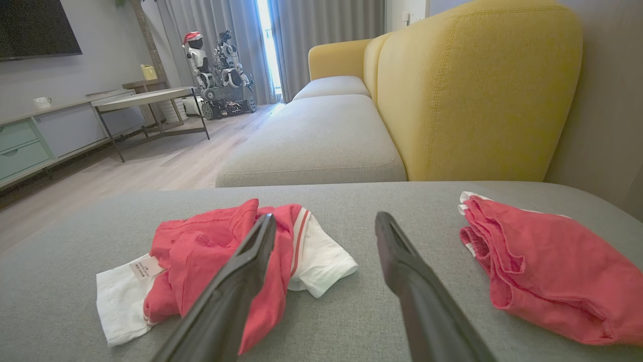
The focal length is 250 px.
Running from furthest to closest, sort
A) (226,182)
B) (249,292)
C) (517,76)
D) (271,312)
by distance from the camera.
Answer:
(226,182) → (517,76) → (271,312) → (249,292)

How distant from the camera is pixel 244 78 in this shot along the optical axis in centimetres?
322.6

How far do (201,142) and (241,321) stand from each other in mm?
2575

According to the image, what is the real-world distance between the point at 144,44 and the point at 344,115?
129.27 inches

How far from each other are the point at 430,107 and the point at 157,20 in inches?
165.14

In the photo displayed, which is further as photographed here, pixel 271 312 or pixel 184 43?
pixel 184 43

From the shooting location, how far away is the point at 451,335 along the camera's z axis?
0.06 meters

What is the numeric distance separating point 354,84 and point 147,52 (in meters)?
2.71

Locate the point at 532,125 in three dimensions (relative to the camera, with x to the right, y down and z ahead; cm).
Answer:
(44.9, -15.9, 51.2)

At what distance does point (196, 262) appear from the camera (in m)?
0.25

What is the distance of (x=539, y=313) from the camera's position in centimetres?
20.1

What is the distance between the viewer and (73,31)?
2130 mm

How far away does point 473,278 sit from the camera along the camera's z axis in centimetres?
26.4

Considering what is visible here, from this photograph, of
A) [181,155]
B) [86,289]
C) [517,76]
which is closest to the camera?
[86,289]

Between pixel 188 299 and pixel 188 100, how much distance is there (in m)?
3.82

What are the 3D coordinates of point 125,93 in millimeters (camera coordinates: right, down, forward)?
(-1938, -1058, 2383)

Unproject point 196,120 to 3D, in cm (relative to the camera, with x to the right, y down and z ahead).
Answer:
(-164.5, -104.9, 323.0)

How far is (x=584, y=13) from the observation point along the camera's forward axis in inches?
17.29

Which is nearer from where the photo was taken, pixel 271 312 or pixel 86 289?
pixel 271 312

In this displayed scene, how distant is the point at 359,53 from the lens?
252.5cm

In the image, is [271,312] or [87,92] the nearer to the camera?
[271,312]

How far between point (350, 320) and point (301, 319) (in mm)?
49

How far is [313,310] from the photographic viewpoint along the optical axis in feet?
0.83
